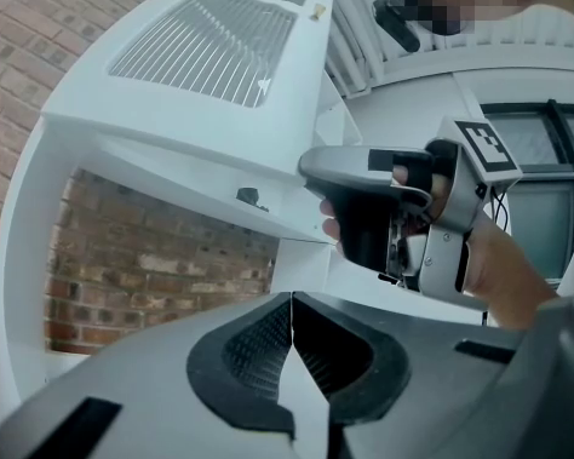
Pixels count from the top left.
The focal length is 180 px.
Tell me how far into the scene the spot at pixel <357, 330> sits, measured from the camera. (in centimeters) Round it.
7

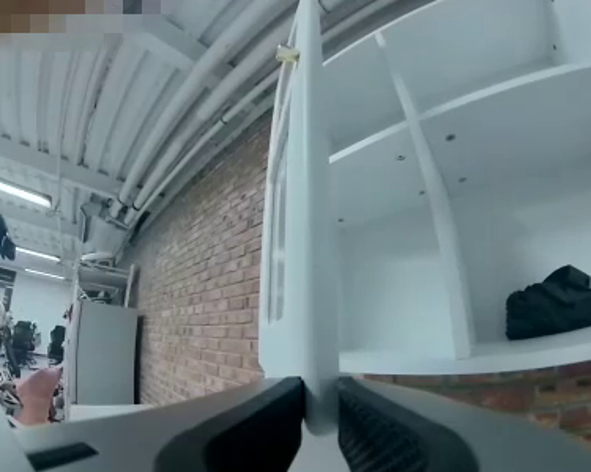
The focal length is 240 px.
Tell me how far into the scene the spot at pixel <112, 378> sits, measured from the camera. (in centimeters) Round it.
151

